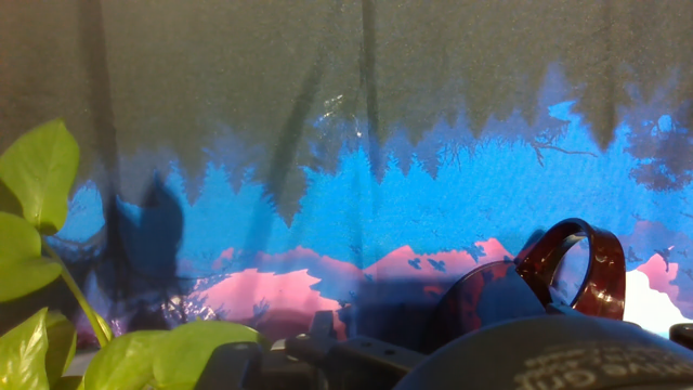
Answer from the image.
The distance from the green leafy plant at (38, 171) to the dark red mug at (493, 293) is 30.5 cm.
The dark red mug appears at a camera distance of 37.3 cm.
